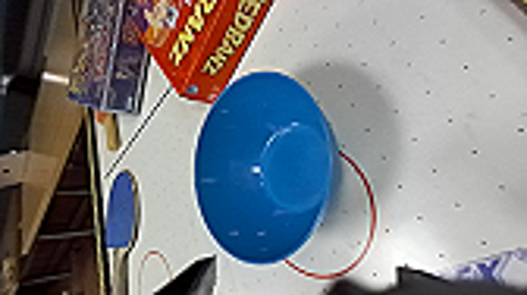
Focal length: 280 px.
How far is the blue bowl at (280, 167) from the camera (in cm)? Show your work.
Actual span ≈ 13.2 cm
Endpoints: (196, 167), (330, 167)
Span in pixels = 330 - 196 = 134 px
Distance = focal length × actual span / span in pixels = 280 × 13.2 / 134 = 27.6 cm
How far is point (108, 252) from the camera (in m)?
0.624
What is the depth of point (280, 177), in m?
0.280
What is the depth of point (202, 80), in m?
0.348
